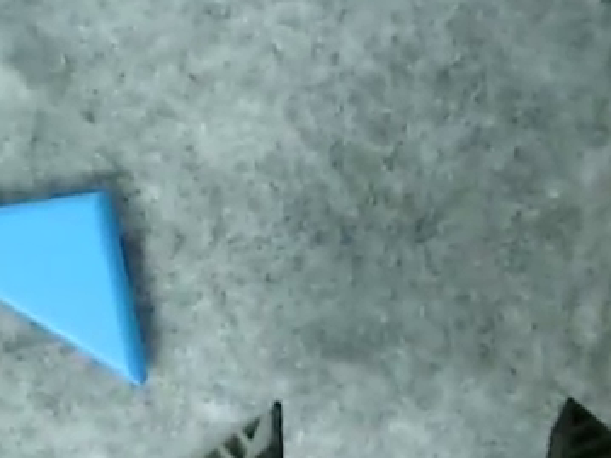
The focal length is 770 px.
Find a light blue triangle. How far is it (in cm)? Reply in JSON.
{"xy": [46, 264], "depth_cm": 12.6}
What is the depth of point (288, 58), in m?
0.125
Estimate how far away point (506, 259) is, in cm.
13.4
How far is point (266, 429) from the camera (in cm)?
11.5
